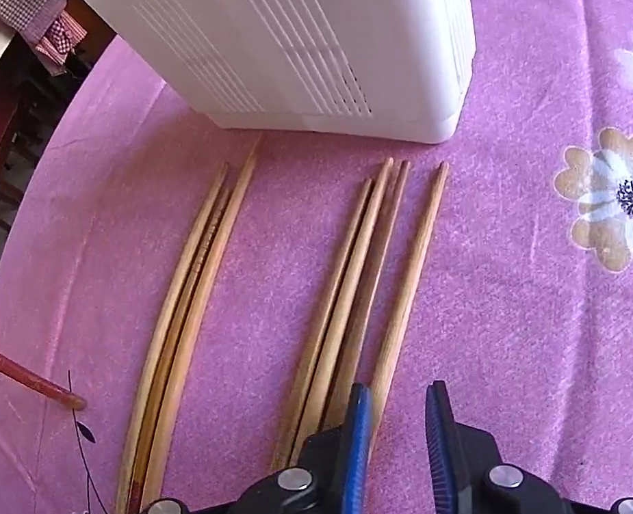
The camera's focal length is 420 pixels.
Is distance camera to the point at [576, 105] smaller than 7 centimetres?
no
Tell which is farther away: the point at [191, 157] or the point at [374, 117].
the point at [191, 157]
The point at [191, 157] from the point at [523, 424], distance, in cm?
about 21 centimetres
What's nearer the camera in this picture, the point at [596, 98] or the point at [260, 153]?
the point at [596, 98]
Depth of the point at [523, 424] minus depth of the point at [284, 503], in cm?
about 5 centimetres
